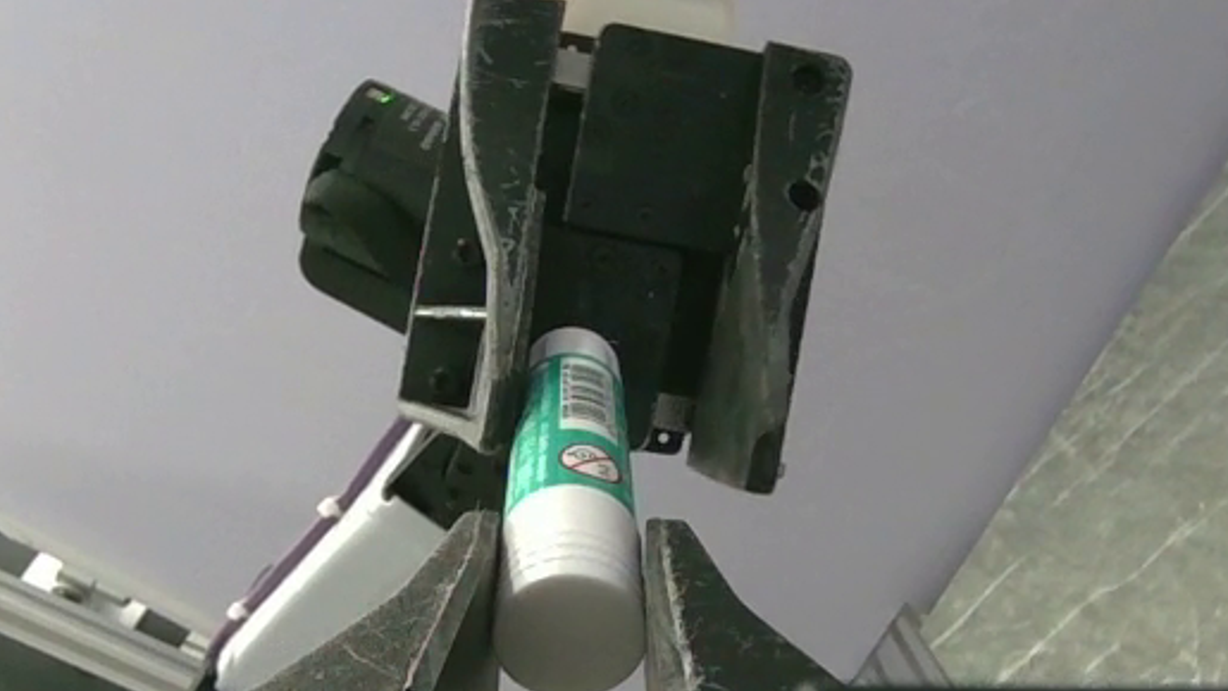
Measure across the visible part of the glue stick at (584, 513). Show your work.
True size ≈ 1.7 cm
Edges: (506, 513), (633, 513)
Apparent size = 633 − 506 = 127 px
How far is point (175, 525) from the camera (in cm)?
82.7
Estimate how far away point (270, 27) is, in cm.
73.0
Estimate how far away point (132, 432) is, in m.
0.81
